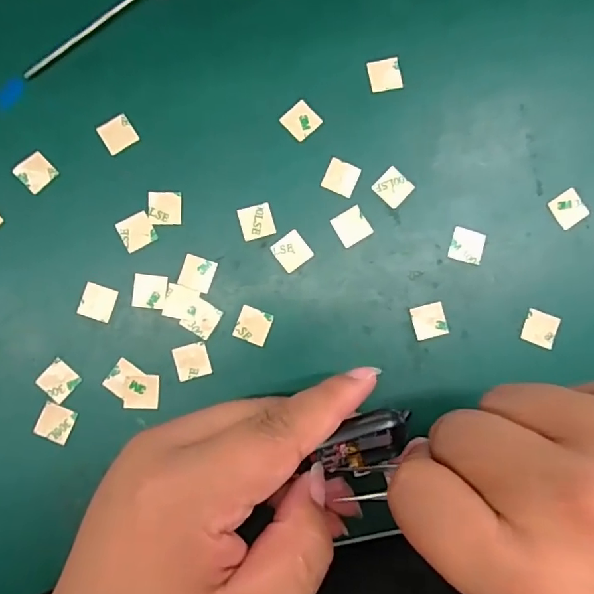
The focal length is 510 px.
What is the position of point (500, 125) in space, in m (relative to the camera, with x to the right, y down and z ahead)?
(0.099, -0.084, 0.251)

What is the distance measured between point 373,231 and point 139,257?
111 millimetres

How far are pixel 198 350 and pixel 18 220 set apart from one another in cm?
10.6

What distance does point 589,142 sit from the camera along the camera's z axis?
25.4 cm

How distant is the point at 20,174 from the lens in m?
0.234

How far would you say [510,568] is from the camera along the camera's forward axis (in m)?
0.132

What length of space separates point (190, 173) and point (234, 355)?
0.089m

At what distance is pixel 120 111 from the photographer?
0.785 feet

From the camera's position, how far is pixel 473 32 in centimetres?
25.1

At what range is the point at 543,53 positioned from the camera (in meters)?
0.255

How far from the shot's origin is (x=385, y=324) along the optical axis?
0.794 ft

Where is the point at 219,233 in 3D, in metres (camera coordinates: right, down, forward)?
(-0.037, -0.030, 0.239)

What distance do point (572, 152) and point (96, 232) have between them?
23.2 cm

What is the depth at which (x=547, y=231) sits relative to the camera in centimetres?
24.9

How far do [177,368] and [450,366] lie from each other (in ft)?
0.414

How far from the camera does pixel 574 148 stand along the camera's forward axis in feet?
0.828

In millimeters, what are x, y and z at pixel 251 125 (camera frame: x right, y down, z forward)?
(-22, -83, 243)
